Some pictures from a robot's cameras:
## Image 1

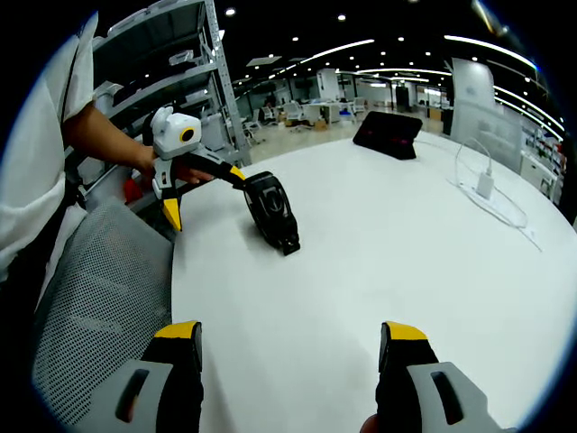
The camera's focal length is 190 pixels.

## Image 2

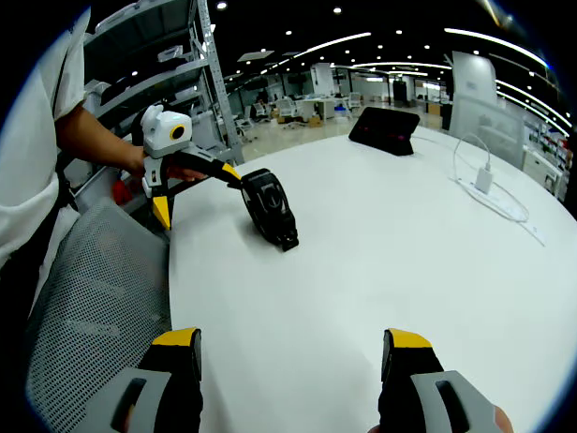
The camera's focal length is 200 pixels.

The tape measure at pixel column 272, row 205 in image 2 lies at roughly 9.5 inches from the camera.
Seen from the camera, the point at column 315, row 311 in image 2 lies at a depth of 6.5 inches.
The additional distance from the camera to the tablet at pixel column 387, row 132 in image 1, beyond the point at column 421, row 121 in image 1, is 4.0 inches.
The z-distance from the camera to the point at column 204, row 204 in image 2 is 15.6 inches.
